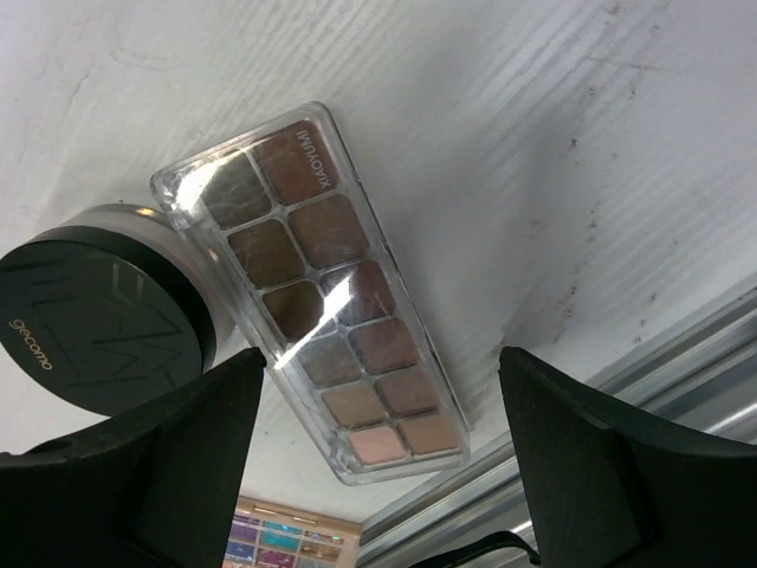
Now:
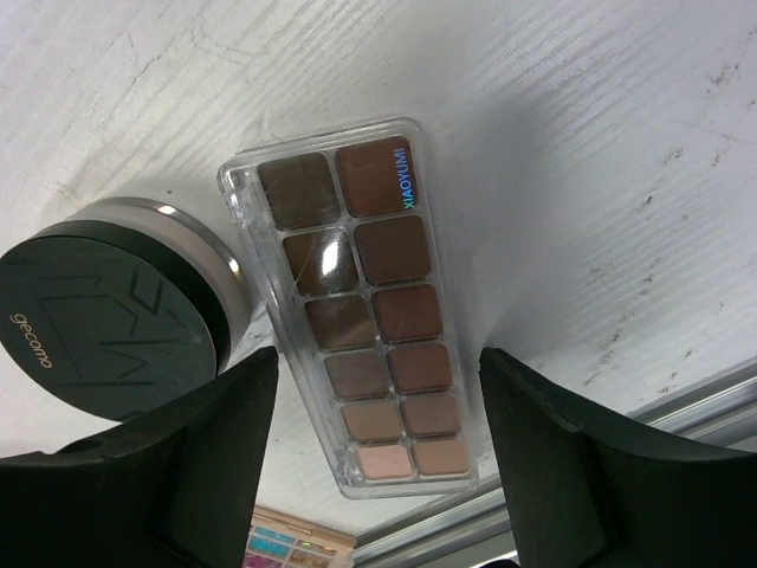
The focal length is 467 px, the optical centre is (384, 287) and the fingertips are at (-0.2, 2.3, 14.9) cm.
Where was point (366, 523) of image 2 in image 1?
[369, 509]
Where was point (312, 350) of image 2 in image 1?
[279, 340]
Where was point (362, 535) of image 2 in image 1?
[368, 521]
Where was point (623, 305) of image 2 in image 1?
[574, 255]
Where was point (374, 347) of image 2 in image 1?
[335, 330]
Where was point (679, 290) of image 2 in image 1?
[627, 232]
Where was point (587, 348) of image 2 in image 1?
[547, 304]
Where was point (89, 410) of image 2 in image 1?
[91, 408]
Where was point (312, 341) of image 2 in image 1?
[277, 330]
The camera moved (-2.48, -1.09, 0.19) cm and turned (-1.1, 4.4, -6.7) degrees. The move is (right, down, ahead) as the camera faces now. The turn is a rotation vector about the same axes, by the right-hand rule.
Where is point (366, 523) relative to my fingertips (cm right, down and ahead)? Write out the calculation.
Match in image 1: (369, 509)
Lens distortion: small
Without the rotation = (369, 509) rotated by (1.1, -4.4, 6.7) degrees = (308, 494)
Shift in x = 308 - 366 = -58 px
Pixels from centre = 308 - 384 = -76 px
Depth = (focal length × move right - pixels from centre × move ahead) / shift = (467 × (-2.48) - (-76) × 0.19) / (-58) = (-1158.16 - (-14.44)) / (-58) = -1143.72 / (-58) = 19.7 cm
Right of the camera = (x - centre x) × depth / focal length = (366 - 384) × 19.7 / 467 = -0.8 cm
Down from the camera = (y - centre y) × depth / focal length = (523 - 287) × 19.7 / 467 = 10.0 cm
Offset = (right, down, depth) - fingertips = (-0.8, 10.0, 19.7) - (-0.2, 2.3, 14.9) = (-0.6, 7.7, 4.8) cm
Would closing now pinch that exact spot? no
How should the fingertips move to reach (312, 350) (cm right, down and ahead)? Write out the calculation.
Match in image 1: (279, 340)
Lens distortion: small
Without the rotation = (279, 340) rotated by (1.1, -4.4, 6.7) degrees = (236, 317)
Shift in x = 236 - 312 = -76 px
Pixels from centre = 236 - 384 = -148 px
Depth = (focal length × move right - pixels from centre × move ahead) / shift = (467 × (-2.48) - (-148) × 0.19) / (-76) = (-1158.16 - (-28.12)) / (-76) = -1130.04 / (-76) = 14.9 cm
Right of the camera = (x - centre x) × depth / focal length = (312 - 384) × 14.9 / 467 = -2.3 cm
Down from the camera = (y - centre y) × depth / focal length = (350 - 287) × 14.9 / 467 = 2.0 cm
Offset = (right, down, depth) - fingertips = (-2.3, 2.0, 14.9) - (-0.2, 2.3, 14.9) = (-2.1, -0.3, 0.0) cm
Would closing now pinch that exact spot? maybe
